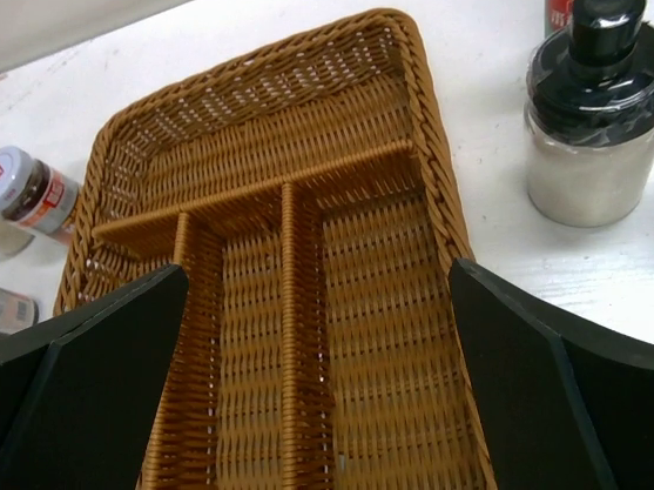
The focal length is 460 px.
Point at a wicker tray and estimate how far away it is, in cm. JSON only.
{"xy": [362, 383], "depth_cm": 27.9}
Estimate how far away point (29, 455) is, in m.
0.073
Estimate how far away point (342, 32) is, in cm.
34.6
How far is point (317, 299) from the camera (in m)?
0.299
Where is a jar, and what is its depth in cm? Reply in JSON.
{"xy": [15, 187], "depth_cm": 37.6}
